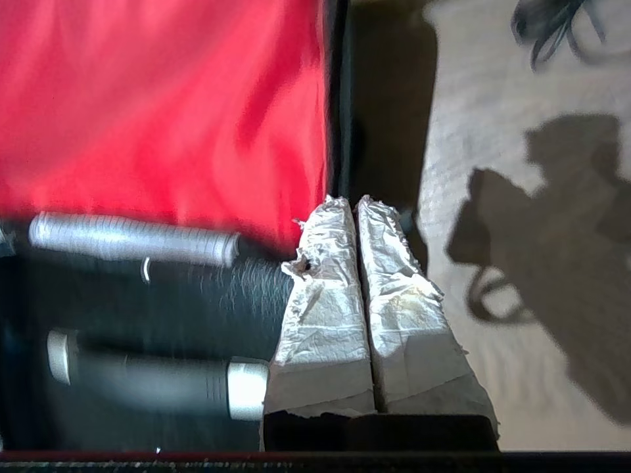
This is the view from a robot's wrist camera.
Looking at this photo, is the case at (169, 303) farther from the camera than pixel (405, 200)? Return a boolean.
false
